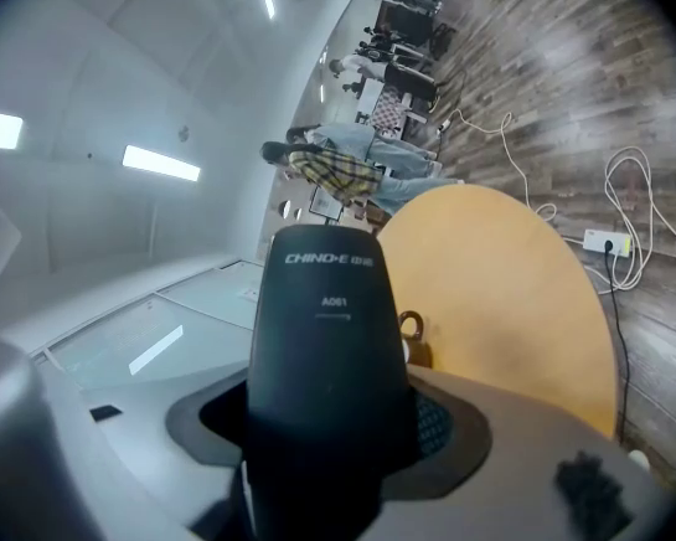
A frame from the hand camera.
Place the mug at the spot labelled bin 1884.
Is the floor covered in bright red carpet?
No, the floor has greyish-brown wood-look planks.
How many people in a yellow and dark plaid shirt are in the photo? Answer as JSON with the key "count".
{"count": 1}
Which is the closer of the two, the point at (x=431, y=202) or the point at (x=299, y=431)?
The point at (x=299, y=431)
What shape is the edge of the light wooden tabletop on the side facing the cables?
Rounded, a smooth curve
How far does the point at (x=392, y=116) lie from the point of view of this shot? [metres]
Approximately 2.15 metres
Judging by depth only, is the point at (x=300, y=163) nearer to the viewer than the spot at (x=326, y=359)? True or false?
False
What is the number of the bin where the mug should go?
The mug should go in bin 1884.
